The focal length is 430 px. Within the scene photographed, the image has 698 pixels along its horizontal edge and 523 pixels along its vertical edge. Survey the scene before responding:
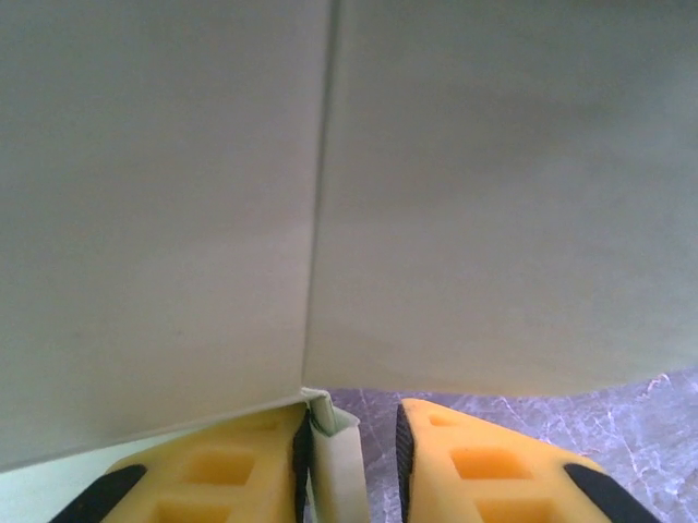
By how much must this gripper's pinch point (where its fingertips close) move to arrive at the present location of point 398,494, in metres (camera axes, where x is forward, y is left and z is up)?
(0.014, -0.011, -0.025)

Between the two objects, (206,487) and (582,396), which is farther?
(582,396)

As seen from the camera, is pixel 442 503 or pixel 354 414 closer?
pixel 442 503

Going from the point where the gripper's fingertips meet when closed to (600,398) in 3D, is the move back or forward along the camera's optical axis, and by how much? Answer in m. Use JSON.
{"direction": "forward", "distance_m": 0.030}

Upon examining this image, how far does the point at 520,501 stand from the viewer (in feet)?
0.19

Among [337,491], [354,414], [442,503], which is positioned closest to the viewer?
[442,503]

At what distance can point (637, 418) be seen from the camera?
12.6 centimetres

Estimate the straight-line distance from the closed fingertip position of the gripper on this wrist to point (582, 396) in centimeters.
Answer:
7.2

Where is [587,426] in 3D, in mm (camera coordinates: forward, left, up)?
(122, -67, -49)

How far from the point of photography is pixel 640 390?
12.7 centimetres

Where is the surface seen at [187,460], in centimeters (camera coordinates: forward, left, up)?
(6.7, 2.6, -3.2)

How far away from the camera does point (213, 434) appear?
0.07m

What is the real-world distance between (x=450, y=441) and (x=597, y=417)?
7.7 cm

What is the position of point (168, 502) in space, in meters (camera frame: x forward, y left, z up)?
(0.058, 0.025, -0.033)

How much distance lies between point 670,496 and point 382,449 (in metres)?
0.09

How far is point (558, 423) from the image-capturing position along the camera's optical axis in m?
0.12

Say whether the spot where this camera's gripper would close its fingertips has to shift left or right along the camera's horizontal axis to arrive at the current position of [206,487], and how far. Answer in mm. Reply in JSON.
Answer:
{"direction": "left", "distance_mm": 21}

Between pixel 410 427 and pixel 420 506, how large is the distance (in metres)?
0.01

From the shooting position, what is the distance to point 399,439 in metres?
0.09

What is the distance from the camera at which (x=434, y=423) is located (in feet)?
0.26

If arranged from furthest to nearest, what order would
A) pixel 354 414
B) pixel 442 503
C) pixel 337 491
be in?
pixel 354 414 → pixel 337 491 → pixel 442 503

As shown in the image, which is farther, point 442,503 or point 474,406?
point 474,406

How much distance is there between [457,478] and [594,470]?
0.82 inches

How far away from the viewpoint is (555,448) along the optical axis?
68 mm

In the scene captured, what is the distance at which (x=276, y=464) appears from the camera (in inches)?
2.59

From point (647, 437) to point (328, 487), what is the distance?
0.342 ft
